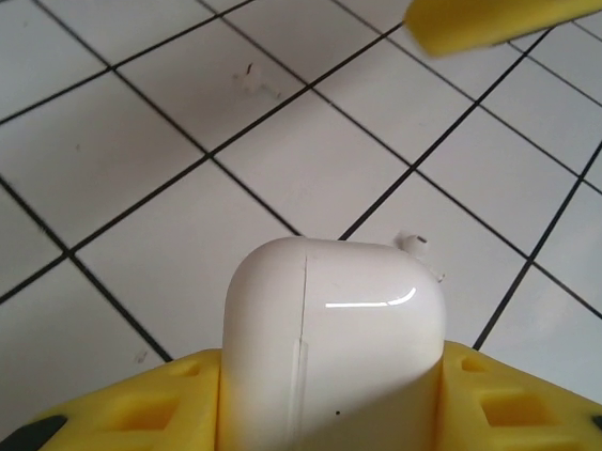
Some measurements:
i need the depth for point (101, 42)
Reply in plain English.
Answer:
The camera is 30.7cm from point (101, 42).
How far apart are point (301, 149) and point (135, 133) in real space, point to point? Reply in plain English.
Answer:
approx 10.8cm
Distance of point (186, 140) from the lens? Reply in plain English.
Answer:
Its depth is about 27.8cm.
